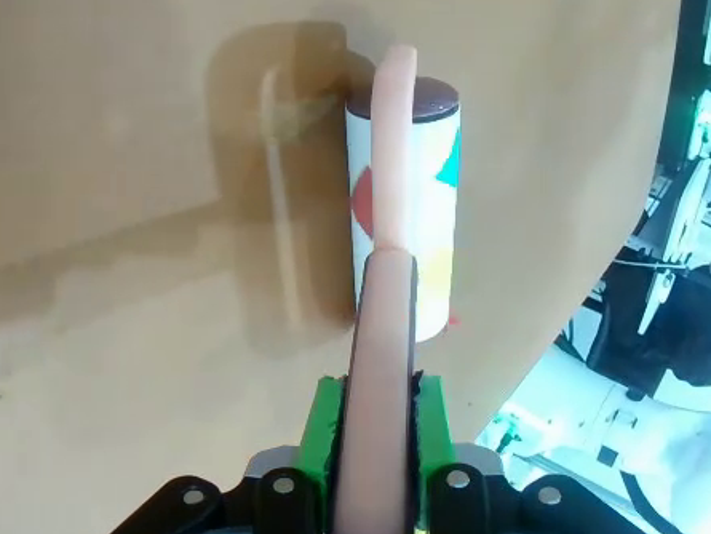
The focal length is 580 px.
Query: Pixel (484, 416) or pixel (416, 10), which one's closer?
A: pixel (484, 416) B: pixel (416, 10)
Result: B
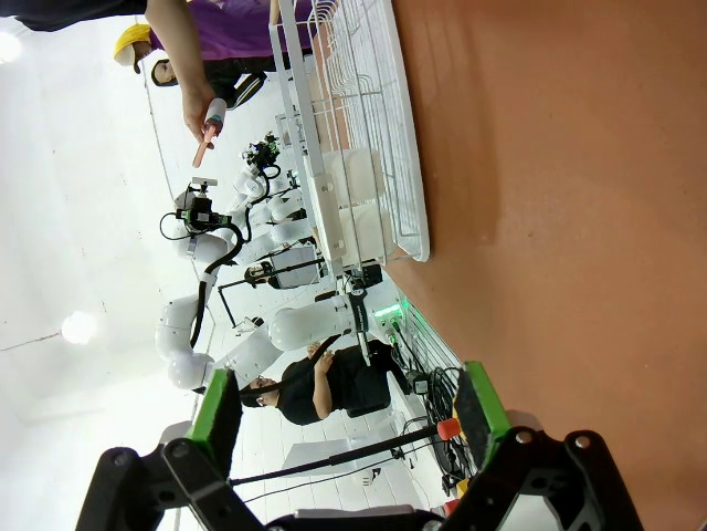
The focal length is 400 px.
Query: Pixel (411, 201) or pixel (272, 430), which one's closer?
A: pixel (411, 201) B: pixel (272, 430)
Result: A
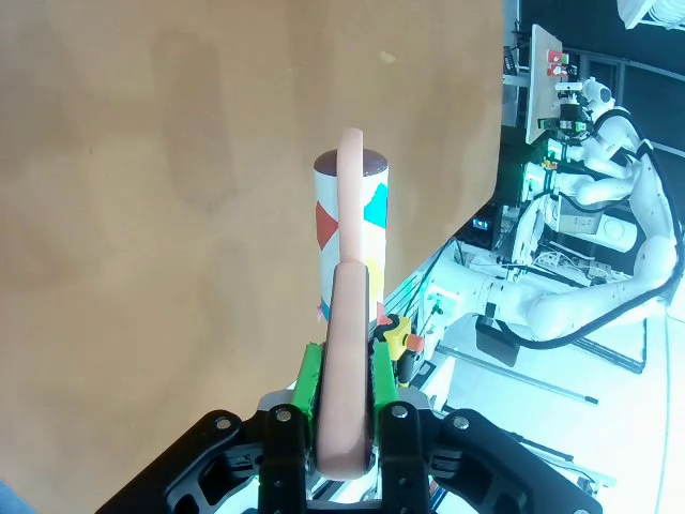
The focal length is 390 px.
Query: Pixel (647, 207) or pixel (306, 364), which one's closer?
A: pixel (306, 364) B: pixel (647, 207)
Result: A
